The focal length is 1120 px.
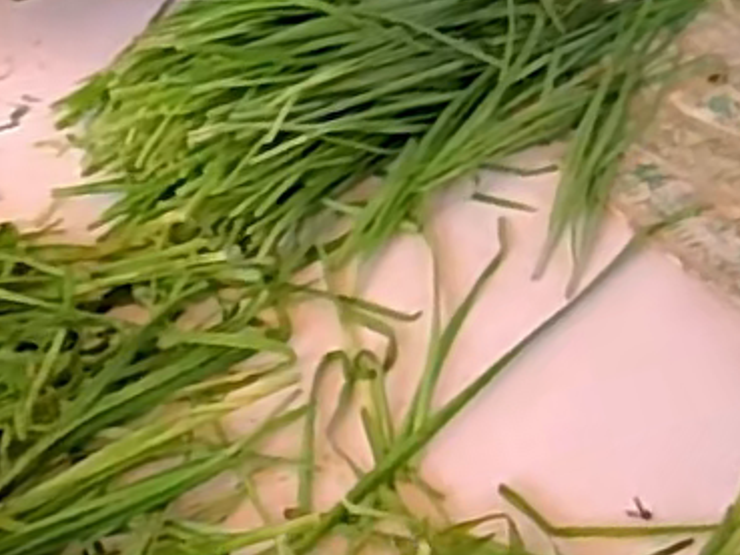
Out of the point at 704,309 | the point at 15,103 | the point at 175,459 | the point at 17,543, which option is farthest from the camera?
the point at 15,103

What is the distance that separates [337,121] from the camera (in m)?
0.520

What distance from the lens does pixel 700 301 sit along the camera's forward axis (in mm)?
489

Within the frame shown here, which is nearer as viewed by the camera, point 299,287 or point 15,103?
point 299,287

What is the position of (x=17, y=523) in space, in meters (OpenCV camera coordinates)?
(-0.124, 0.087, 0.385)

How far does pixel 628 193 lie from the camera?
1.804 ft

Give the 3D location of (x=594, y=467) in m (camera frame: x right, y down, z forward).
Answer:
(0.084, 0.071, 0.432)

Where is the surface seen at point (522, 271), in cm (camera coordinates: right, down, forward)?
(6.8, -0.3, 51.4)

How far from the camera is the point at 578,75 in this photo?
0.607 m

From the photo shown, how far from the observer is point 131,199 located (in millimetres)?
522

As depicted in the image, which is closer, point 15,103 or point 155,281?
point 155,281

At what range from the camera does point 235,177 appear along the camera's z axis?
495mm

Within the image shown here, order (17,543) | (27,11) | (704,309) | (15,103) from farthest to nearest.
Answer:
(27,11), (15,103), (704,309), (17,543)

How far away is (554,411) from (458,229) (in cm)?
11.8

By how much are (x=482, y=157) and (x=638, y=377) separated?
0.500 feet

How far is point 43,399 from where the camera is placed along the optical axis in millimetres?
434

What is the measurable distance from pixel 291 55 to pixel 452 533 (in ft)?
0.772

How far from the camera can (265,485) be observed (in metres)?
0.423

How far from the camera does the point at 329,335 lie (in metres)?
0.478

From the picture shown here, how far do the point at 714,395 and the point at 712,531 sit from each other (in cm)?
5.8

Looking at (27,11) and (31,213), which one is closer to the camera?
(31,213)

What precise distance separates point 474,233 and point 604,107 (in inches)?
4.54

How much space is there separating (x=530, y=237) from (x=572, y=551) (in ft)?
0.558
